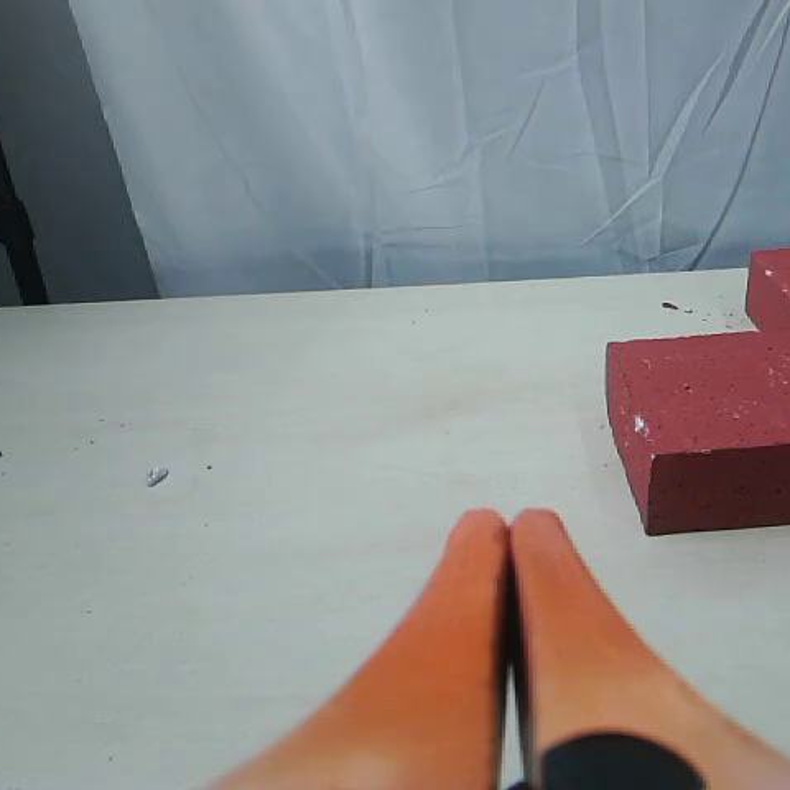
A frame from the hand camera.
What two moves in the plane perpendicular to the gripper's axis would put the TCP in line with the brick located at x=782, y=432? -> Right: 13.6 centimetres; down: 10.0 centimetres.
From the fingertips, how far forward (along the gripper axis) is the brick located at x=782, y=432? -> Approximately 25.7 centimetres.
